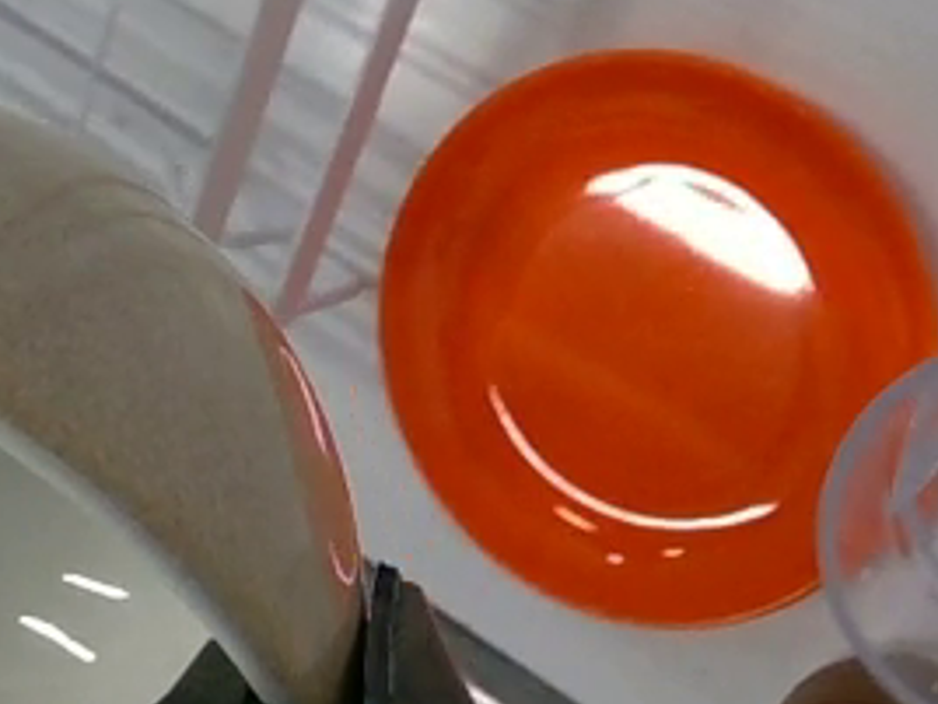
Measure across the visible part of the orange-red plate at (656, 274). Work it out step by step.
Actual size ≈ 14.9 cm
Edge pixels: (517, 574), (768, 85)
Apparent size = sqrt((768 - 517)^2 + (574 - 85)^2) = 550 px
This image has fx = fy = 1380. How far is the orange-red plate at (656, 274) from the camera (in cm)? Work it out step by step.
Depth = focal length * actual size / apparent size = 1380 * 14.9 / 550 = 37.4 cm
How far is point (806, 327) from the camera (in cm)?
33.8
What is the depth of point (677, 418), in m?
0.36
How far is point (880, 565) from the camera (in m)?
0.31
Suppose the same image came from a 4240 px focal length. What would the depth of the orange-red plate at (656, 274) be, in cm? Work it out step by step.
Depth = focal length * actual size / apparent size = 4240 * 14.9 / 550 = 114.9 cm
